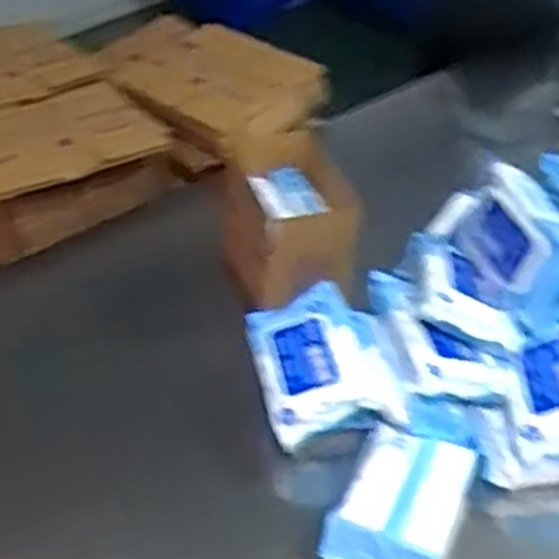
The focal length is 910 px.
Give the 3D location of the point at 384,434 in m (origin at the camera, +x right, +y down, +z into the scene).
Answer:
(0.111, 0.163, 0.958)

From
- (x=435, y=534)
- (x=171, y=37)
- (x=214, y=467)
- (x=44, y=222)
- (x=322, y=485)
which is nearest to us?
(x=435, y=534)

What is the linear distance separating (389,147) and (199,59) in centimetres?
37.0

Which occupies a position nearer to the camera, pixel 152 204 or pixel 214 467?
pixel 214 467

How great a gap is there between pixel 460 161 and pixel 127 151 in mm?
653

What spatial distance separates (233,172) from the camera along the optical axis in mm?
1343

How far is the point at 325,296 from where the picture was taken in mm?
1038

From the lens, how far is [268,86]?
1.405 meters

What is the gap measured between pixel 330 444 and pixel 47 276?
2.006 ft

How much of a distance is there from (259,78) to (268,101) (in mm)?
65

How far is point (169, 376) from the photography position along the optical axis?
1239 millimetres

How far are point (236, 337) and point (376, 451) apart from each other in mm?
338

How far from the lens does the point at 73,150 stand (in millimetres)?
1361

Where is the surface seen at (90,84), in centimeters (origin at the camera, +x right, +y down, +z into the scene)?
(-32.8, -33.7, 157.1)

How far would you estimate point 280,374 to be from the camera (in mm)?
947

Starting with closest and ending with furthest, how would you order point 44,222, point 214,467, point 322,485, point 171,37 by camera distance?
point 322,485 → point 214,467 → point 44,222 → point 171,37

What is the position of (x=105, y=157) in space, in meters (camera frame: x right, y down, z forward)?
(-0.261, -0.184, 1.364)

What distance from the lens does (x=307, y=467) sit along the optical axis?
1004 mm

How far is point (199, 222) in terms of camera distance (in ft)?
4.507

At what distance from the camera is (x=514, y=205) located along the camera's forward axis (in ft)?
3.204

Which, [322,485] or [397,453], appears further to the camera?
[322,485]

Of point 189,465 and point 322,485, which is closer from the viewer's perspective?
point 322,485

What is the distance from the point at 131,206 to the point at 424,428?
63.9 centimetres
